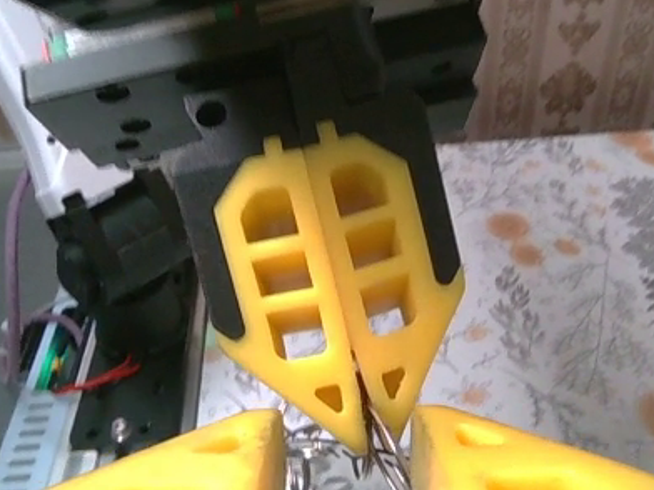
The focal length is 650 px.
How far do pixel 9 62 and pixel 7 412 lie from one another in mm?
250

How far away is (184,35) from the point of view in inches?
4.99

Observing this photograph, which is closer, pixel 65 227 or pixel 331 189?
pixel 331 189

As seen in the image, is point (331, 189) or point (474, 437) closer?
point (474, 437)

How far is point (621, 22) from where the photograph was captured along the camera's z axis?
704mm

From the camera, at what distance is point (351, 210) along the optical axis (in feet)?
0.451

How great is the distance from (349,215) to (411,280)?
1.8 cm

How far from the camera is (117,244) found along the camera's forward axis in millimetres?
411

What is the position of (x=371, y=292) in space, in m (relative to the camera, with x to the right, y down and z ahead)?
(0.009, 0.009, 0.131)

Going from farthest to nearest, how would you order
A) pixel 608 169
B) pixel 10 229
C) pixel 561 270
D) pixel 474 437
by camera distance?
pixel 608 169 > pixel 561 270 > pixel 10 229 > pixel 474 437

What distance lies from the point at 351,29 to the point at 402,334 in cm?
6.1

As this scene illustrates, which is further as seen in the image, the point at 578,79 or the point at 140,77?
the point at 578,79

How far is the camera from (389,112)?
0.126 meters

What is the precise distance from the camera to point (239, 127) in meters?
0.127

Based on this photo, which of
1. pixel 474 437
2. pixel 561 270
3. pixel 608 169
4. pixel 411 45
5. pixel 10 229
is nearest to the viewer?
pixel 474 437

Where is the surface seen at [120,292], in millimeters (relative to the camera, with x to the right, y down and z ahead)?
(-131, 30, 422)

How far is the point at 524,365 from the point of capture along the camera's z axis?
484 millimetres

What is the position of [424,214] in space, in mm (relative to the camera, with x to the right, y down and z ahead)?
(19, -6, 128)

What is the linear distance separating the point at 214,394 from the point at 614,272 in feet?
1.125

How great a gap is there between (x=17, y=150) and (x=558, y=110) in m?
0.633

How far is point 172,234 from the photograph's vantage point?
0.432 metres

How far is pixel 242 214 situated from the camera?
0.418 feet

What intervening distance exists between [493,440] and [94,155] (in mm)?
117
